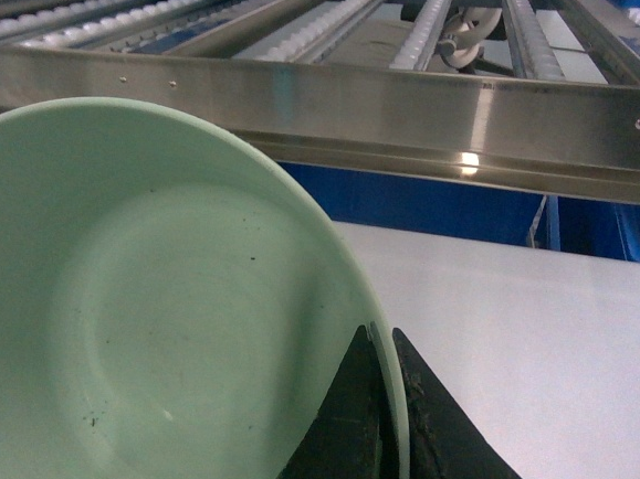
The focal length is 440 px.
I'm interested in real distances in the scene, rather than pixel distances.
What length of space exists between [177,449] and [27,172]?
8.2cm

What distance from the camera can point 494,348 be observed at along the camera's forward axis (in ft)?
1.267

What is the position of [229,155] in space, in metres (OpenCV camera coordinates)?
(-0.017, -0.016, 0.084)

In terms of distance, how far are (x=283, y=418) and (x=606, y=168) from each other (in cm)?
38.5

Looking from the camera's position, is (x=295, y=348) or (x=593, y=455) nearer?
(x=295, y=348)

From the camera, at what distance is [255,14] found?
0.608m

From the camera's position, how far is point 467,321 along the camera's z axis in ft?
1.334

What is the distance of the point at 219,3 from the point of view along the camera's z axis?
884 millimetres

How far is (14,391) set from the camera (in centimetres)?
12.5

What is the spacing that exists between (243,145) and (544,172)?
38.9 cm

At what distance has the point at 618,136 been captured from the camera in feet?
1.163

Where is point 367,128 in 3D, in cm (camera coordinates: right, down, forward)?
(4.5, -10.5, 41.7)

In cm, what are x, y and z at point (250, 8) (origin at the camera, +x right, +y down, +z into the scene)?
(-9.7, -32.6, 62.5)

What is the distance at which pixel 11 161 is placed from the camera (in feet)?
0.310

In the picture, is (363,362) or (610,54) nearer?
(363,362)

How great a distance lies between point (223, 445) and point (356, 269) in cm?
7.0

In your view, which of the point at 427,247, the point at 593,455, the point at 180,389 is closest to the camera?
the point at 180,389

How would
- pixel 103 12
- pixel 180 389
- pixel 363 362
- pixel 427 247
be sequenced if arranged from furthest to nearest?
pixel 103 12, pixel 427 247, pixel 180 389, pixel 363 362

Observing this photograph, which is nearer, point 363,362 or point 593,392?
point 363,362

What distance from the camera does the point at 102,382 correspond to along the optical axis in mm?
130

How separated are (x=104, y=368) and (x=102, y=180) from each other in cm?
5.7

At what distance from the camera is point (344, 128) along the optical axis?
1.392 ft

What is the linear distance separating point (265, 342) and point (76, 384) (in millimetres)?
59
